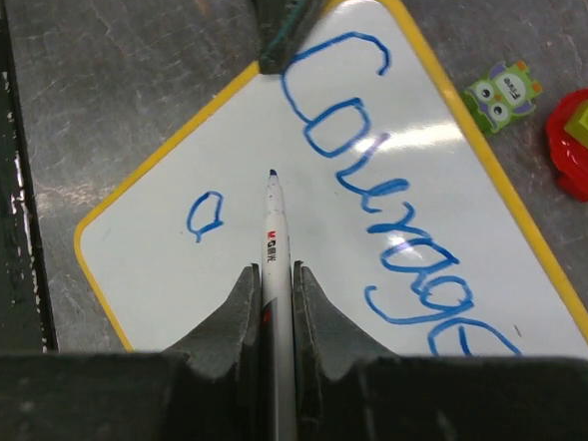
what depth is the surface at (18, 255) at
Around 337 millimetres.
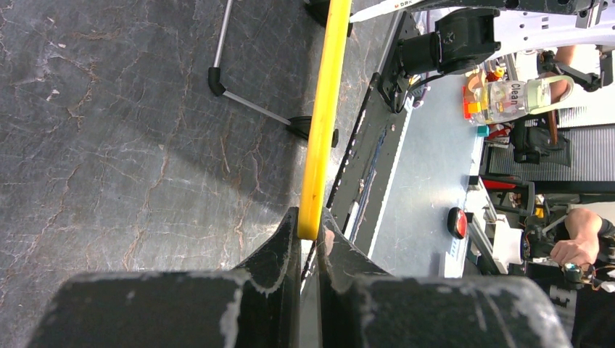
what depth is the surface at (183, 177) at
Around 266 millimetres.
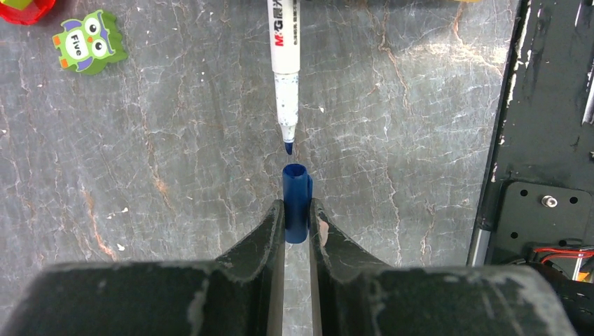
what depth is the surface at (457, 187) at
Around 288 millimetres.
